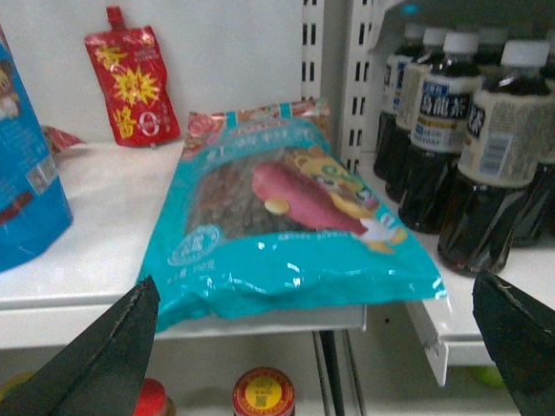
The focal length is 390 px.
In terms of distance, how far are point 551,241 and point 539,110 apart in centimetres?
19.2

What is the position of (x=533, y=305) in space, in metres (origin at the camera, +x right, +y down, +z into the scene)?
(0.056, 0.021, 0.084)

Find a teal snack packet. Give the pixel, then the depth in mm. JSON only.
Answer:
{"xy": [280, 219], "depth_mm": 291}

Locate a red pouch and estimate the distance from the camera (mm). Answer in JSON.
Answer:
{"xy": [132, 92], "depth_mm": 519}

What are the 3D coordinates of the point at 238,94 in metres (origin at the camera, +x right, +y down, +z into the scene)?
(-0.056, -0.162, 0.552)

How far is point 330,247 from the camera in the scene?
26.7 cm

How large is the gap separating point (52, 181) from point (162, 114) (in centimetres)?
21.6

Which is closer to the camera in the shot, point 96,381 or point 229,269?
point 96,381

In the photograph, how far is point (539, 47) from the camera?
0.955 ft

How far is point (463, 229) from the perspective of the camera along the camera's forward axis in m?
0.35

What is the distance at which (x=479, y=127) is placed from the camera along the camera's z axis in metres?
0.32

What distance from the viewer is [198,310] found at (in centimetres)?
25.6

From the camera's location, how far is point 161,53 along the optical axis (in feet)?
1.70

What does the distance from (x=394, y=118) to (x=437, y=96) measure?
0.450 ft

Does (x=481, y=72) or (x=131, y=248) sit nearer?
(x=131, y=248)

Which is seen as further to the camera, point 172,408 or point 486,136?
point 172,408

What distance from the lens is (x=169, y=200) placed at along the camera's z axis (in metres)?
0.37

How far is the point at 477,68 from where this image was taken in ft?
1.21

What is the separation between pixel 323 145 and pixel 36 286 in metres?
0.30
